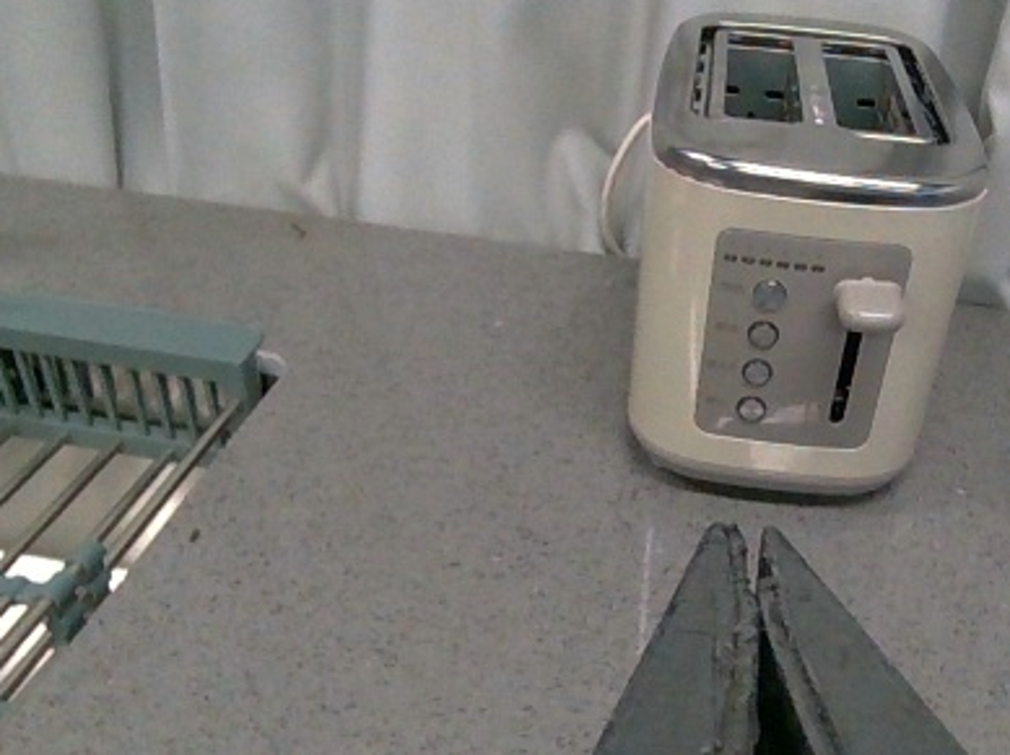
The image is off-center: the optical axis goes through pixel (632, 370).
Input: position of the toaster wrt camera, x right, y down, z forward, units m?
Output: (0.076, -0.075, 0.428)
